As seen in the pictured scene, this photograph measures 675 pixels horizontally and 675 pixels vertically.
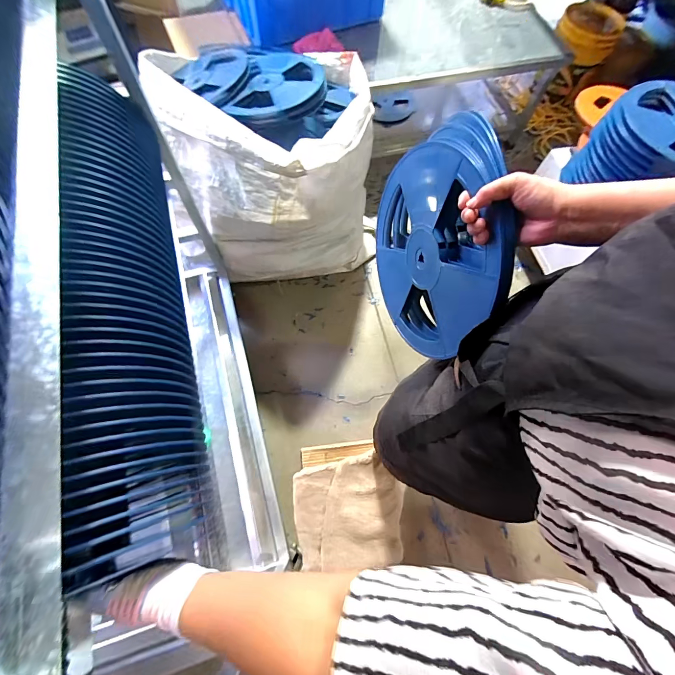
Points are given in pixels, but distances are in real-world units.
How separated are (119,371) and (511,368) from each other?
0.615 m

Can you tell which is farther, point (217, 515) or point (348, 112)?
point (348, 112)

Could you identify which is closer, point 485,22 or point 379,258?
point 379,258

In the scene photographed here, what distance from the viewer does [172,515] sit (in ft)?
1.880

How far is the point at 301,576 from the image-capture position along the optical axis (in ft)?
1.036

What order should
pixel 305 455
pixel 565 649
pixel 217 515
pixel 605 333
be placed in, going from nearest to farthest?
pixel 565 649 < pixel 605 333 < pixel 217 515 < pixel 305 455

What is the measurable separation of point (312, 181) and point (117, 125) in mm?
441

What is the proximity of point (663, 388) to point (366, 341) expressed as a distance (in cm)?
114.3

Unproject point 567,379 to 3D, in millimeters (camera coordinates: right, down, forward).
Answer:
(149, 27, 224)

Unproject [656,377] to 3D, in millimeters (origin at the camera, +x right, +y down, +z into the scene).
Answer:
(167, 21, 182)

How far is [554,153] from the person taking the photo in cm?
120.1

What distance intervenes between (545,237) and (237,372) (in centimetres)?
93.7

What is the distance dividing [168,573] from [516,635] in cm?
37.6

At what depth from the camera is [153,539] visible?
0.538 meters

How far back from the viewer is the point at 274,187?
91.9 cm

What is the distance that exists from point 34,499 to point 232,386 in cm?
86.2

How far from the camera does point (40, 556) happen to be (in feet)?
0.766

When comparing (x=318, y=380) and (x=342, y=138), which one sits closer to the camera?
(x=342, y=138)

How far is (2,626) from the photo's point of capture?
21.1 cm

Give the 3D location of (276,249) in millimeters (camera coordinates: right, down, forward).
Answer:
(-201, -292, 1144)

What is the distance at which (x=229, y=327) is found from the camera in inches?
45.98

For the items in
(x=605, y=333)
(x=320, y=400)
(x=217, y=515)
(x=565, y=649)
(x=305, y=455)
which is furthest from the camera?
(x=320, y=400)

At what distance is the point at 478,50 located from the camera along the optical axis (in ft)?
4.195
